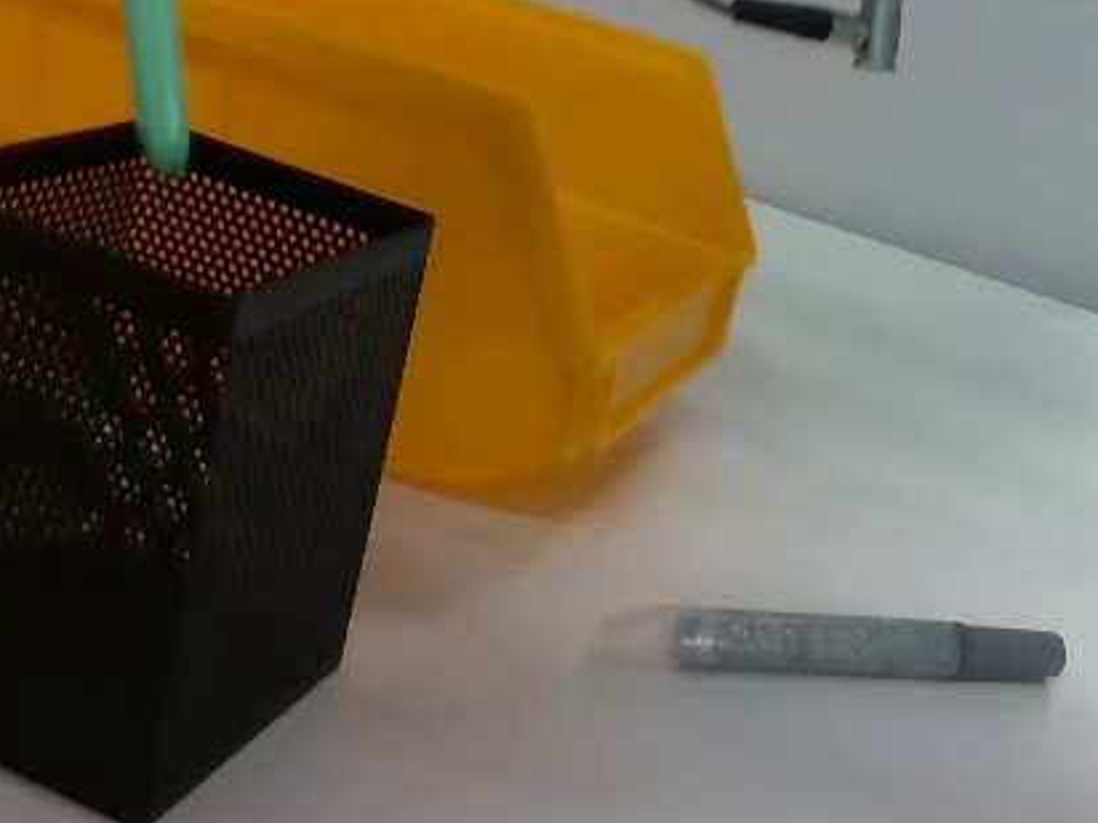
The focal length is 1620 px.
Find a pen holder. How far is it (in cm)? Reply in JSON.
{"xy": [150, 478], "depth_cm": 28.7}
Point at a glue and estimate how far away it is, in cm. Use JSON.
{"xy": [867, 648], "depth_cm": 41.4}
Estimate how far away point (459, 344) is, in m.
0.432
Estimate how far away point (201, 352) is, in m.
0.278
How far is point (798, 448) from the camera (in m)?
0.546
